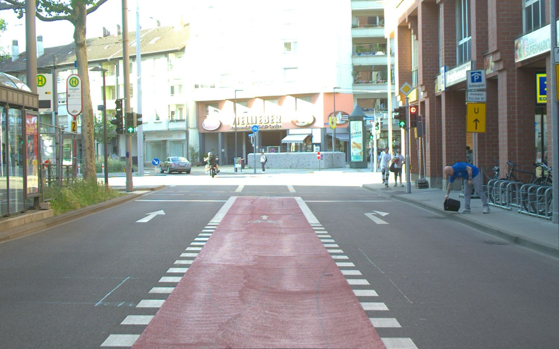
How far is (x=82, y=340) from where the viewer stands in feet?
26.9

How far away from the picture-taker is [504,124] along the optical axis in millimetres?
30741

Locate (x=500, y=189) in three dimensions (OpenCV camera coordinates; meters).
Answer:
(5.70, 0.46, 25.48)

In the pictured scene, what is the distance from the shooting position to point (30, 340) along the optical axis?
8.01m

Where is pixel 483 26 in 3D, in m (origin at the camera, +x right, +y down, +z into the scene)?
(6.41, -4.47, 30.99)

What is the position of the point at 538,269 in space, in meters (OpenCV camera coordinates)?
(3.60, 1.35, 13.76)

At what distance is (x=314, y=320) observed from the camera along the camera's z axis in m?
9.22

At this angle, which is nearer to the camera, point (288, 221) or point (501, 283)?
point (501, 283)

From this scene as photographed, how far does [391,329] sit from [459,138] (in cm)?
2841

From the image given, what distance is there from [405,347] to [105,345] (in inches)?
93.7

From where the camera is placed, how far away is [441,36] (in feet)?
132

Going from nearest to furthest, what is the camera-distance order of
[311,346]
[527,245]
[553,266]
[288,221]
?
[311,346], [553,266], [527,245], [288,221]

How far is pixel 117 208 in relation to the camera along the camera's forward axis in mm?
27320

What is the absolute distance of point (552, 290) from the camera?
11404mm

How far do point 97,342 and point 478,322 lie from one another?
138 inches

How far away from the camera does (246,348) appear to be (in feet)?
25.8

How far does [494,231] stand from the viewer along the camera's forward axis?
2027 centimetres

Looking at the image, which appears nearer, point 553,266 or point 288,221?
point 553,266

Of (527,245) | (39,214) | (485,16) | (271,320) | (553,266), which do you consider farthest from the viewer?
(485,16)

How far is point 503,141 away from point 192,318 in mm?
22847

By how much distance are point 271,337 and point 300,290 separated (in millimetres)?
2950

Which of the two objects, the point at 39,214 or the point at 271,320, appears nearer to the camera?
the point at 271,320

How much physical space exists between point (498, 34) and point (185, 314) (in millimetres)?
20236
